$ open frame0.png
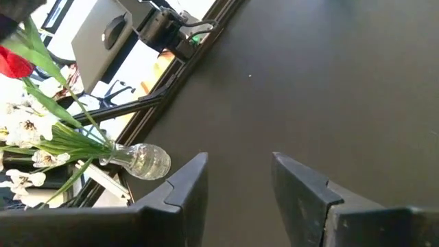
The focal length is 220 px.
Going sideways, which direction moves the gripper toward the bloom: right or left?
left
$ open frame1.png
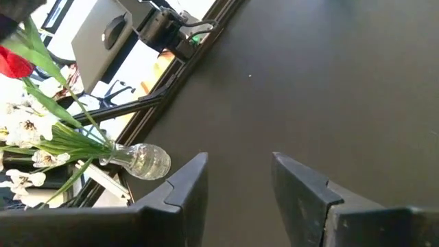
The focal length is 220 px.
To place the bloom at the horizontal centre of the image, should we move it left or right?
right
